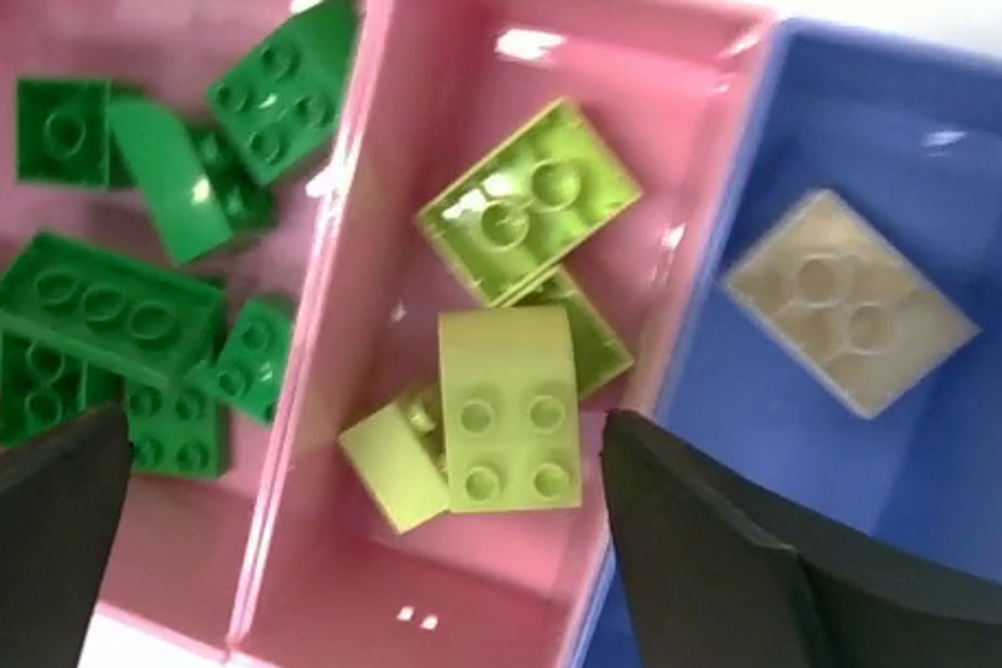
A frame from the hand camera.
> In this picture, how far from the camera is the lime-yellow lego at column 504, row 359?
A: 205 mm
B: 60 mm
C: 379 mm
D: 111 mm
A
> What's the minimum gripper opening that fits around the lime-yellow lego at column 504, row 359?
A: 5 mm
B: 31 mm
C: 17 mm
D: 9 mm
B
> From the camera, how far is the dark blue bin at column 950, row 148?
A: 137 mm
B: 208 mm
C: 90 mm
B
> The length of the lime-yellow lego at column 504, row 359 is what?
A: 7 mm
B: 48 mm
C: 14 mm
D: 26 mm
B
